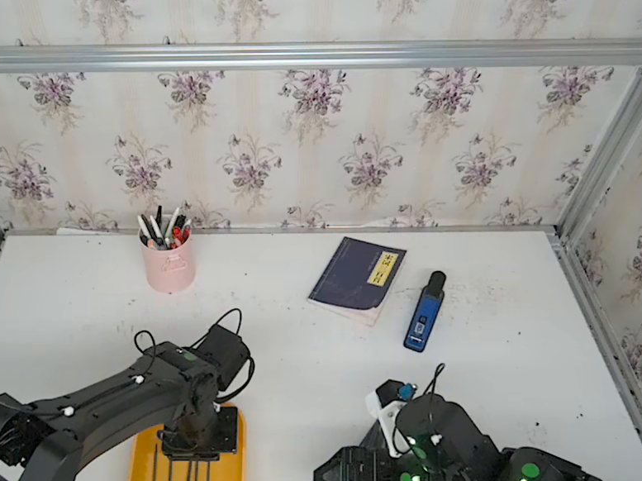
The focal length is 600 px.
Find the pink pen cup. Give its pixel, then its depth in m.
(177, 268), 1.069 m
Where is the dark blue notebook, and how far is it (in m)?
(355, 283), 1.131 m
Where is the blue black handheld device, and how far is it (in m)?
(425, 313), 1.060 m
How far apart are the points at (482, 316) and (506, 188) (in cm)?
28.1
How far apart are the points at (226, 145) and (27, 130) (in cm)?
35.6
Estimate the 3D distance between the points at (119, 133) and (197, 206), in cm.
21.5
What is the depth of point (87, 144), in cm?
110.9
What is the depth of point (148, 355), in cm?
66.3
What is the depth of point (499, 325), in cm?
109.9
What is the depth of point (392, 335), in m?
1.068
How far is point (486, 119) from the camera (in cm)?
109.2
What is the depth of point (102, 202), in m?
1.218
